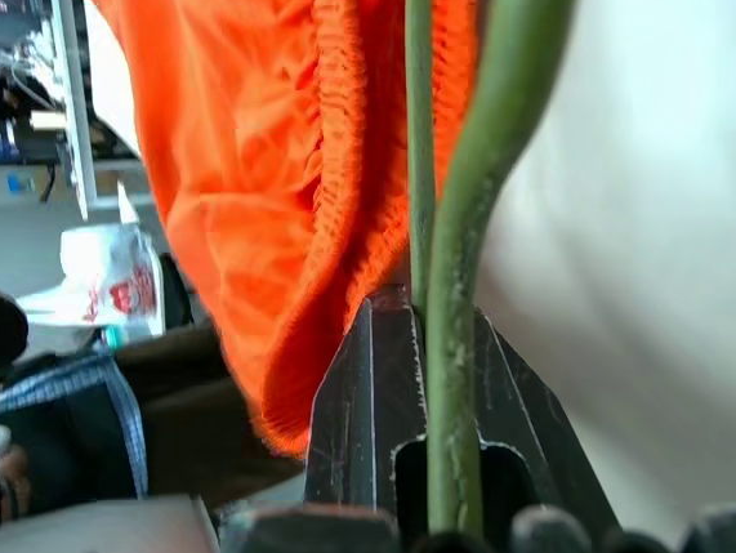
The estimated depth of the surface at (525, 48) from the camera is 0.07 meters.
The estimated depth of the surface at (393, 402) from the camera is 0.06 meters.
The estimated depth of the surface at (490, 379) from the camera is 0.07 meters.
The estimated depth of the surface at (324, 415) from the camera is 0.07 meters.
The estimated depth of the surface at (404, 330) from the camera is 0.07 meters.
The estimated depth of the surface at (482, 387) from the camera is 0.07 meters.
